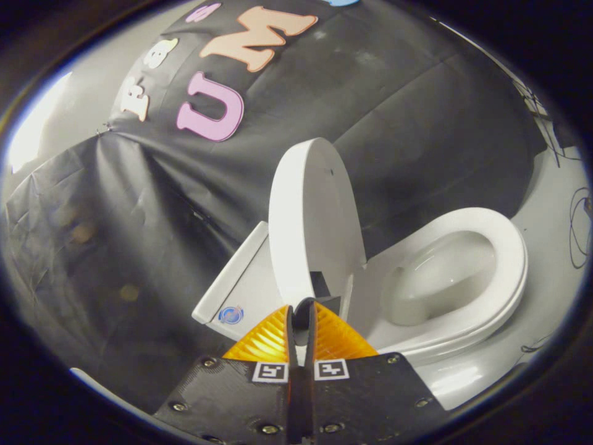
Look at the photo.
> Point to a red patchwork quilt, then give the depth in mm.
I can't tell, because I don't see any red patchwork quilt.
> Point to the tank.
(237, 278)
> Depth of point (351, 162) from the viewer (mm)?
That's 617 millimetres.
> I want to know how far the open bowl is from the camera. (in mm)
387 millimetres or so.
